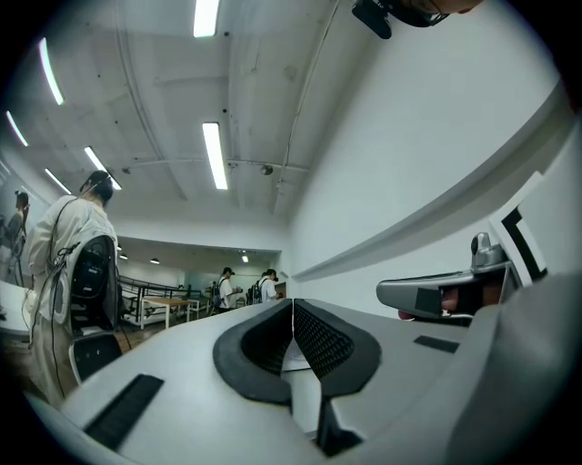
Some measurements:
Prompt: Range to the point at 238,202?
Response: Roughly 332.7cm.

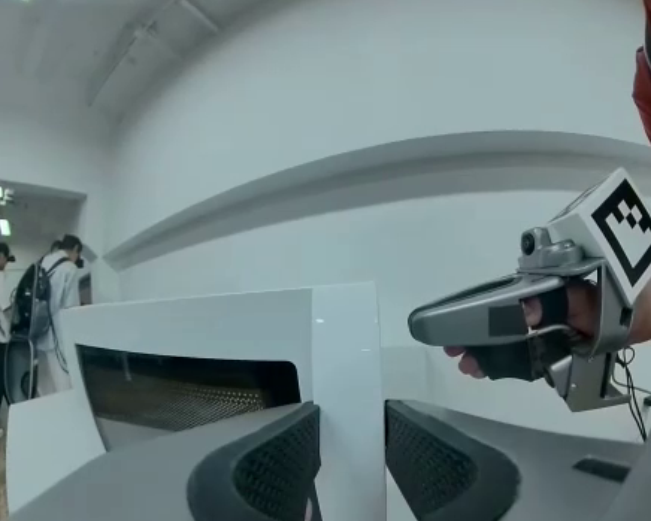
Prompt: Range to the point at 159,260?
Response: Roughly 149.1cm.

